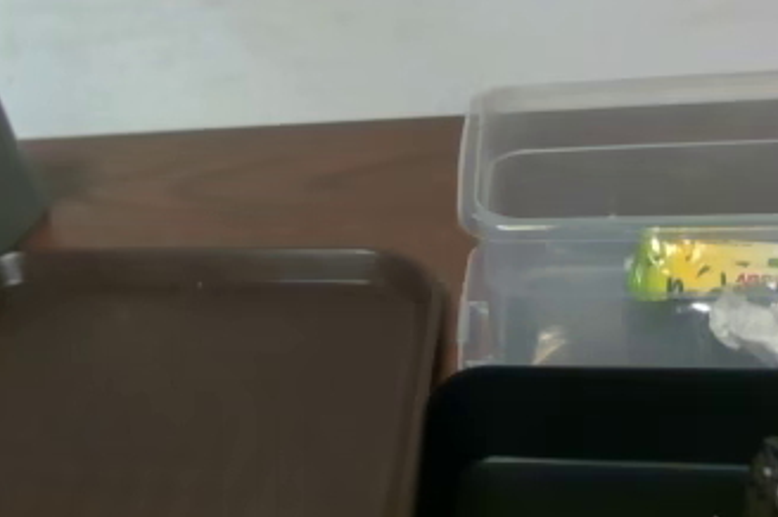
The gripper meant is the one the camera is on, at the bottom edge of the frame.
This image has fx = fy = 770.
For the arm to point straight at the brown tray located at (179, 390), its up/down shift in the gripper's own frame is 15.1 cm down.
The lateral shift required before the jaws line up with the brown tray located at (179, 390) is 8.3 cm left.
